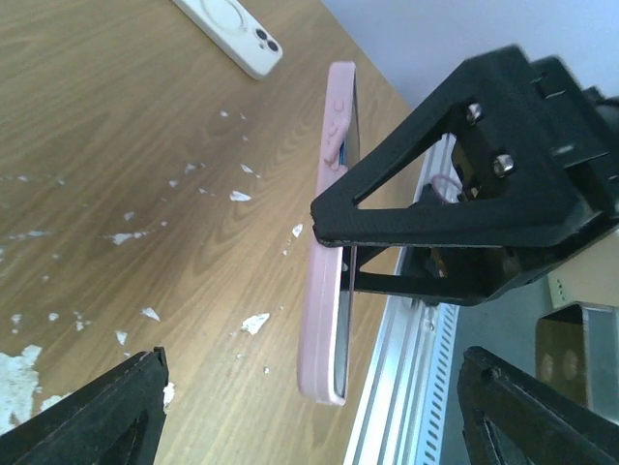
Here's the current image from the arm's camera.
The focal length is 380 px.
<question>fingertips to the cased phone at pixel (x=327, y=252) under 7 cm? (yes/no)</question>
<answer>Yes.</answer>
